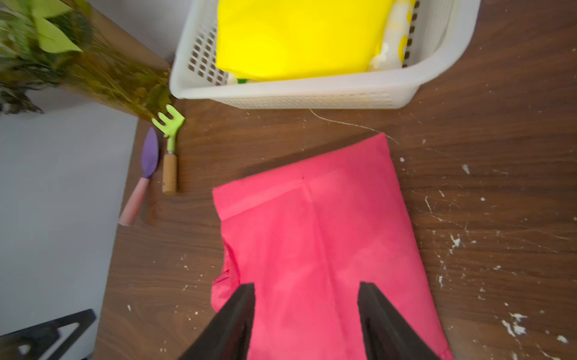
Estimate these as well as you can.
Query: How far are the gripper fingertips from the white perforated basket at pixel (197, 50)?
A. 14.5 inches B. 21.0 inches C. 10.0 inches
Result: A. 14.5 inches
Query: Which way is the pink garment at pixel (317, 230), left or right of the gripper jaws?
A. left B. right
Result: B. right
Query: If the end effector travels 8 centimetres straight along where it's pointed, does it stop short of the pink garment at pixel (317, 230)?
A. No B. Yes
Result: B. Yes
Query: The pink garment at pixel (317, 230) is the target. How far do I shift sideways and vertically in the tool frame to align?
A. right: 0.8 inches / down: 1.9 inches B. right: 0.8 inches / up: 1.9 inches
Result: A. right: 0.8 inches / down: 1.9 inches
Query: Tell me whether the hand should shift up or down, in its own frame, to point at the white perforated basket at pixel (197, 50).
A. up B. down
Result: A. up
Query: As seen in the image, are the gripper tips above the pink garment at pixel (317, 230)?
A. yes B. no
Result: B. no
